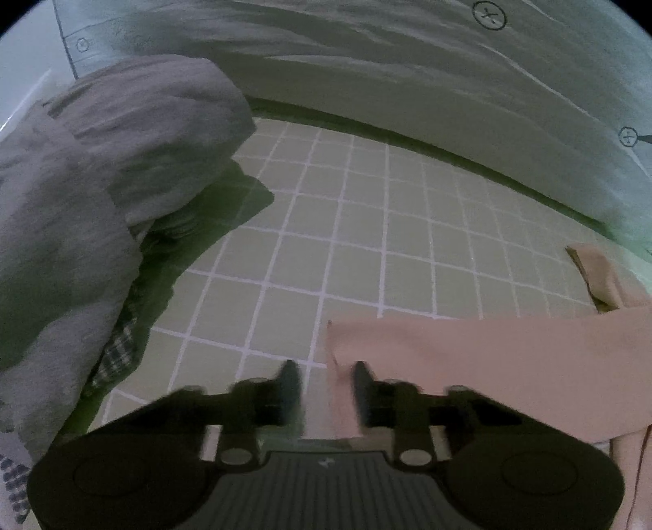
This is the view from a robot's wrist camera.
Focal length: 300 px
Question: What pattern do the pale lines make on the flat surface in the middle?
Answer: A grid of squares

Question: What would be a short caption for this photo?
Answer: Robot gripper facing clothes on a surface

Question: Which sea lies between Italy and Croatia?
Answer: The Adriatic Sea

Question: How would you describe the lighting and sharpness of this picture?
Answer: The lighting is dim with a greenish tint, and the picture looks a little soft.

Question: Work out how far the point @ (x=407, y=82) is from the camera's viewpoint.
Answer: ~228 millimetres.

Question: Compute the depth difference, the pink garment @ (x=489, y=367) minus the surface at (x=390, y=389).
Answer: ~80 millimetres.

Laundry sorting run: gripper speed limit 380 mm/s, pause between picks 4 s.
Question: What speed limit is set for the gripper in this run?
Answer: 380 mm/s

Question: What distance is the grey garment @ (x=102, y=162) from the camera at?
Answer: ~112 millimetres.

